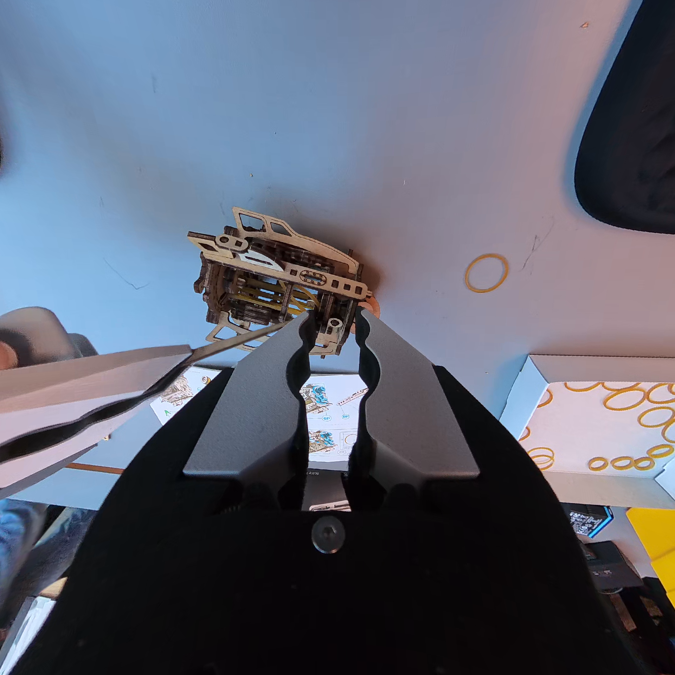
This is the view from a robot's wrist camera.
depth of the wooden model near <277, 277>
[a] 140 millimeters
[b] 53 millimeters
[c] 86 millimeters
a
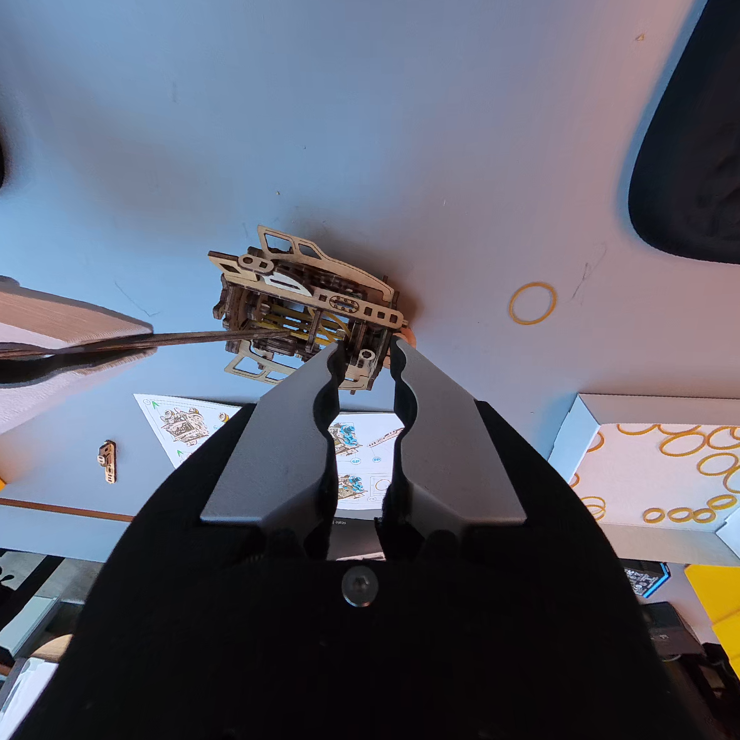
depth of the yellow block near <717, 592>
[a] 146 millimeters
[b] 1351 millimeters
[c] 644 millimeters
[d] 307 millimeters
d
